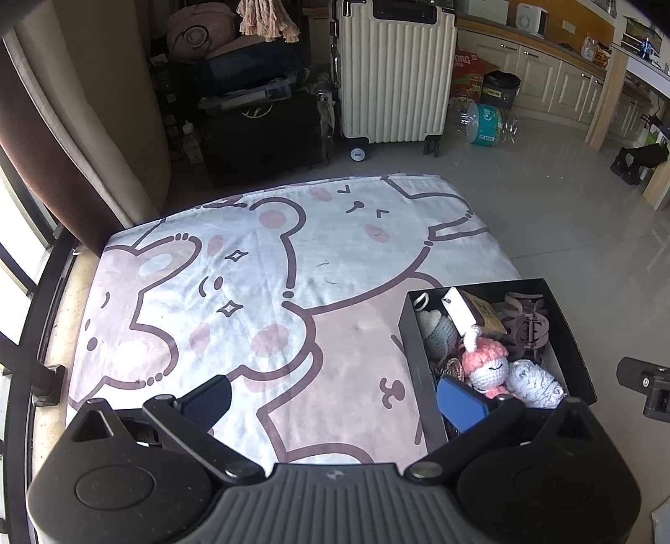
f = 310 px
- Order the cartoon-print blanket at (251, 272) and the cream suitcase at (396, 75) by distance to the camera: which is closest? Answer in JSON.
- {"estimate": "cartoon-print blanket"}
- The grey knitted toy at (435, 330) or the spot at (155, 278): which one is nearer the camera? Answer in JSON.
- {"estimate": "grey knitted toy at (435, 330)"}
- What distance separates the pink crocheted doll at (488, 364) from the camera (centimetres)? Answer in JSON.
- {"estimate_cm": 28.9}
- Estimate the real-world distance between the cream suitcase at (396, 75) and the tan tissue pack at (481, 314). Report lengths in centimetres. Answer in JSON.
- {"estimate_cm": 78.6}
